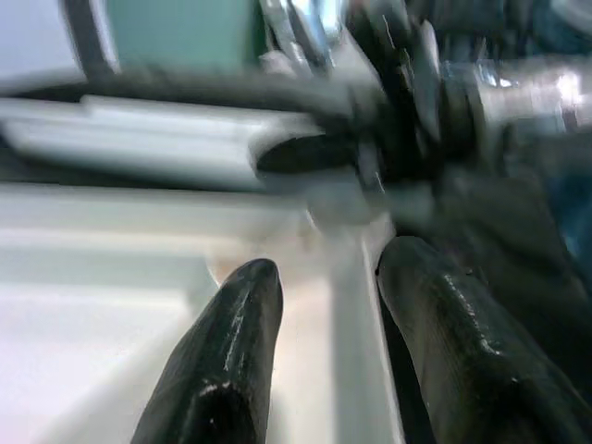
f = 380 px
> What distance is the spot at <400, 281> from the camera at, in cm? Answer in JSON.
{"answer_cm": 8.7}
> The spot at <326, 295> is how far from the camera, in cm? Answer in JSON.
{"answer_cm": 20.0}
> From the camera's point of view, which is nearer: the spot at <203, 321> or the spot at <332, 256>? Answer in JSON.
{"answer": "spot at <203, 321>"}
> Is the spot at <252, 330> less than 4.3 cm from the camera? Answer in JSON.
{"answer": false}
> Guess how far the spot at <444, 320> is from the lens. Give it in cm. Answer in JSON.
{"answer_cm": 6.8}
